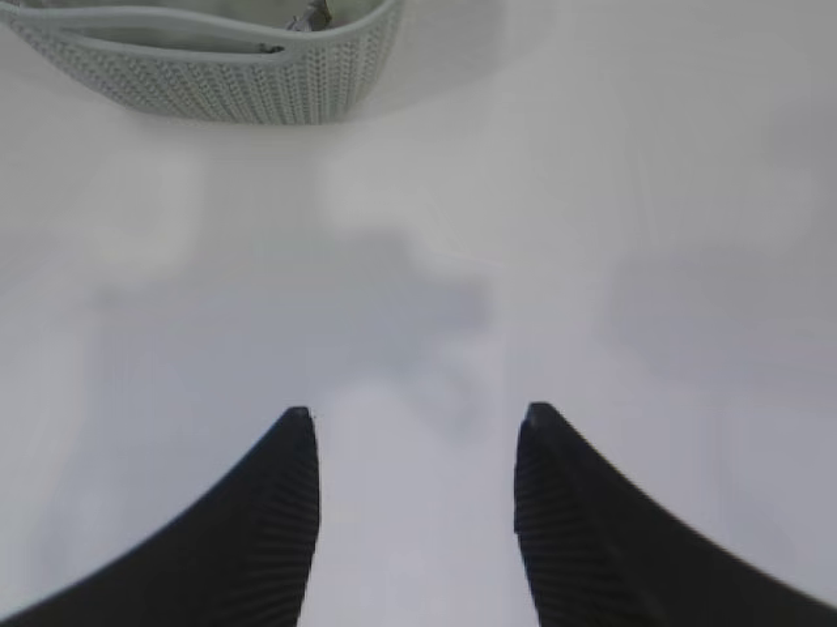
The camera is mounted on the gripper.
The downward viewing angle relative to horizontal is 80°.
